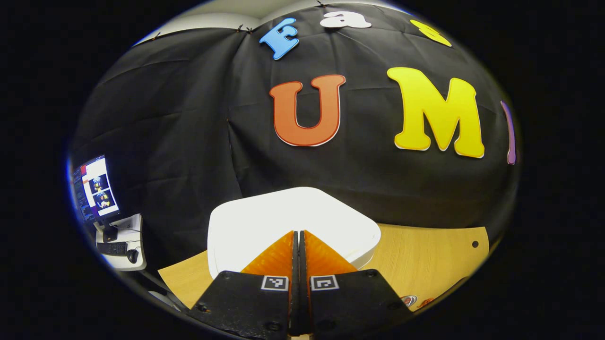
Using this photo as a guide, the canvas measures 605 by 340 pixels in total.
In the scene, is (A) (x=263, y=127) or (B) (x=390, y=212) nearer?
(B) (x=390, y=212)

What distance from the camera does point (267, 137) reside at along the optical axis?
603mm

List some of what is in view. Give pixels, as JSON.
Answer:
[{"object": "white bin lid", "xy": [288, 222]}, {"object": "pale wooden worktop", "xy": [425, 255]}]

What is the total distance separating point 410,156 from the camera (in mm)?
361

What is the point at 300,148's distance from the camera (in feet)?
1.778

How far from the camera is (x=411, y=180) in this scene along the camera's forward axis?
37.9 cm

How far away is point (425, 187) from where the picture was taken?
1.178 feet

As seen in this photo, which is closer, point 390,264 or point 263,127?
point 390,264

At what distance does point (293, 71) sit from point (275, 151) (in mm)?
384

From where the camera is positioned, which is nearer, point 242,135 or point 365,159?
point 365,159

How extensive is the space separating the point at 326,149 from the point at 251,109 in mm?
407

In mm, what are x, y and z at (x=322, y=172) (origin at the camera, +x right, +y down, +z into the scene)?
(73, -10, 530)

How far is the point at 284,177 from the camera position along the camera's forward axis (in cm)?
62.8

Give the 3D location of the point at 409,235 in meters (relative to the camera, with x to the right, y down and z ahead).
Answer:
(0.383, 0.247, 0.399)

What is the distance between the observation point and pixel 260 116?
23.30 inches

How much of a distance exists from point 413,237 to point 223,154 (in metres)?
0.931

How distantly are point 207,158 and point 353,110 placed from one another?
2.269 ft

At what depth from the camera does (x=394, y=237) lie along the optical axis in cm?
41.4
